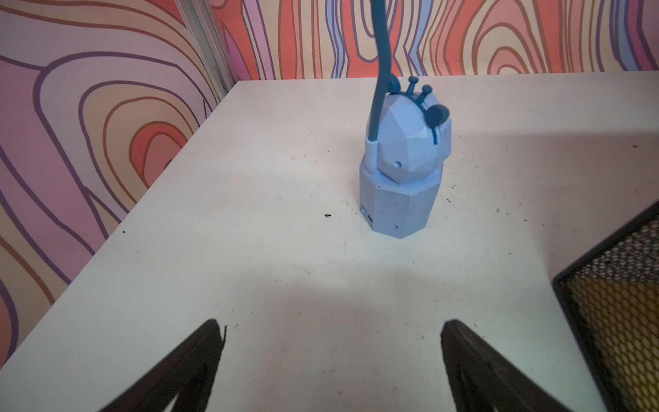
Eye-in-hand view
- Determine the left-right offset of the small blue desk lamp seen at (402,179) from the fingertips. [cm] Digits only. Positive means right.
= 4.5
- How far forward must the end effector still travel before its fingertips draw even with the small blue desk lamp seen at (402,179)? [cm] Digits only.
= 7.2
